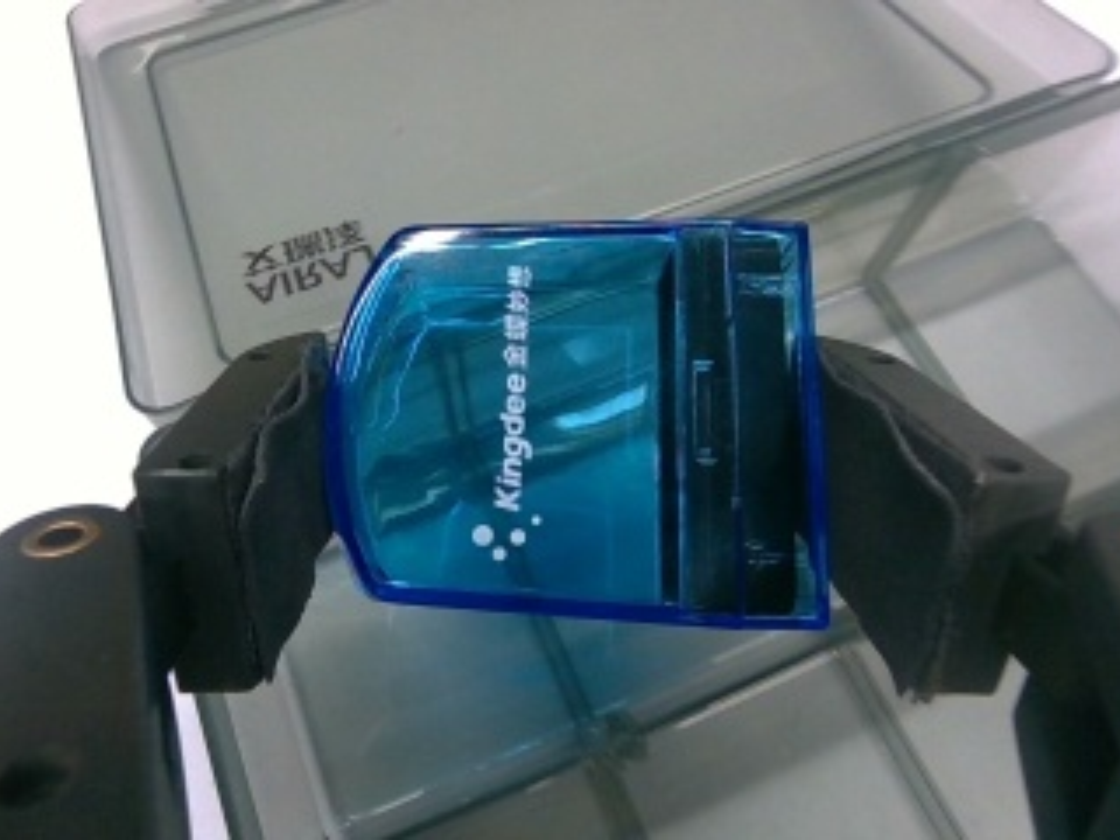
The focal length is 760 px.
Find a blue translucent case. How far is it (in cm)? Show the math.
Position in the image: (575, 411)
Edges: (330, 423), (817, 423)
Span in pixels = 817 - 330 = 487 px
Physical span ≈ 6.2 cm
Depth = focal length · physical span / span in pixels = 760 · 6.2 / 487 = 9.7 cm
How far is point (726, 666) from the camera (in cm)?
13.7
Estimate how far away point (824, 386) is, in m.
0.094
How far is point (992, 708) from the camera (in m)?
0.134
